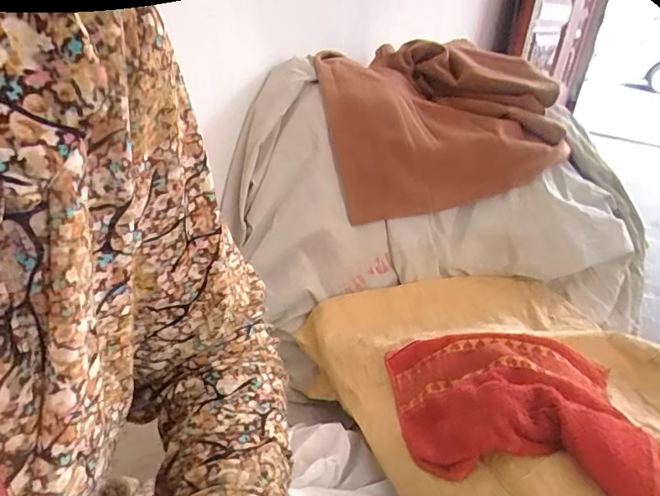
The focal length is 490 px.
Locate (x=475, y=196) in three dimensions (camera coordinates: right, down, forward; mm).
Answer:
(278, -98, 936)

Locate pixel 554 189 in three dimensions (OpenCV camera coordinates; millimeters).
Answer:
(467, -121, 1017)

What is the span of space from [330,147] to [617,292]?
0.686 metres

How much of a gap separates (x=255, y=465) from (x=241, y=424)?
25 mm

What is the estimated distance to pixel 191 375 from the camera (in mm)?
291

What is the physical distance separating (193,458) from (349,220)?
2.213ft

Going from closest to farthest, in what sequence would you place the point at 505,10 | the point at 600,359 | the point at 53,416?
the point at 53,416 → the point at 600,359 → the point at 505,10

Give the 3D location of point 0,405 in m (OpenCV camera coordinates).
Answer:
(-0.122, 0.058, 0.181)

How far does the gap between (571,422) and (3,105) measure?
1.711 ft

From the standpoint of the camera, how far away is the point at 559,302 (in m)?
0.909

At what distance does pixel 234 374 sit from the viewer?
0.954ft

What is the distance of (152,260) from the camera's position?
0.836 feet

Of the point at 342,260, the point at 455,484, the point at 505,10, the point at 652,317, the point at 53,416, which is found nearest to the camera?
the point at 53,416

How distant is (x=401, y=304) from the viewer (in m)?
0.881

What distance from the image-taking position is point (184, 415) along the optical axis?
279 millimetres

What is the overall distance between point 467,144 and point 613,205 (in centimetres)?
42.5

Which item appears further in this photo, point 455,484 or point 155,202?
point 455,484

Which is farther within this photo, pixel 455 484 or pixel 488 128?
pixel 488 128

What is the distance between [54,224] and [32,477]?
101 mm

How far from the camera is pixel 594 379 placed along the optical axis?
2.047 feet

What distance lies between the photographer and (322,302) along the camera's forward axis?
0.892 meters

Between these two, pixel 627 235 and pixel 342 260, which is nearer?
pixel 342 260

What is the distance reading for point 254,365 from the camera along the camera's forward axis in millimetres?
304
